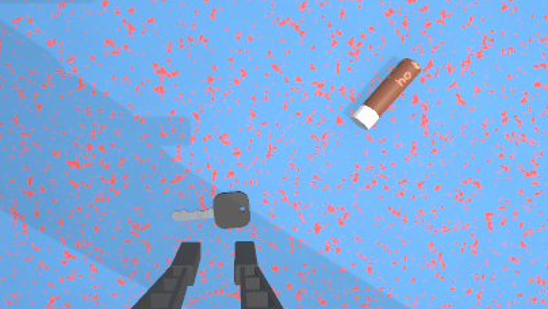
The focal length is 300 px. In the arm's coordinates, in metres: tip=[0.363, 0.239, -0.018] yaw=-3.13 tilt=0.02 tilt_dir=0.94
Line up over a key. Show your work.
Key: at (221, 210)
Spot straight below the gripper: (223, 215)
Error right in the picture ≈ -0.002 m
Error up in the picture ≈ 0.003 m
Picture right, in the arm's axes = (cos(yaw), sin(yaw)) = (cos(-3.13), sin(-3.13)) = (-1.000, -0.012)
Picture up, in the arm's axes = (-sin(yaw), cos(yaw)) = (0.012, -1.000)
Move = error right × picture right + error up × picture up = -0.002 × (-1.000, -0.012) + 0.003 × (0.012, -1.000) = (0.002, -0.003) m
Goal = tip + move = (0.363, 0.239) + (0.002, -0.003) = (0.365, 0.236) m
Length of the move = √(0.002² + (-0.003)²) = 0.004 m
Lined up already (within 0.02 m)? 0.004 < 0.02, so yes
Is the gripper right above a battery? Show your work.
Battery: at (386, 94)
Spot straight below the gripper: (223, 215)
Error right in the picture ≈ 0.107 m
Error up in the picture ≈ 0.083 m
Picture right, in the arm's axes = (cos(yaw), sin(yaw)) = (cos(-3.13), sin(-3.13)) = (-1.000, -0.012)
Picture up, in the arm's axes = (-sin(yaw), cos(yaw)) = (0.012, -1.000)
Move = error right × picture right + error up × picture up = 0.107 × (-1.000, -0.012) + 0.083 × (0.012, -1.000) = (-0.106, -0.084) m
Goal = tip + move = (0.363, 0.239) + (-0.106, -0.084) = (0.257, 0.155) m
Length of the move = √((-0.106)² + (-0.084)²) = 0.135 m
Lined up (within 0.02 m)? 0.135 ≥ 0.02, so no
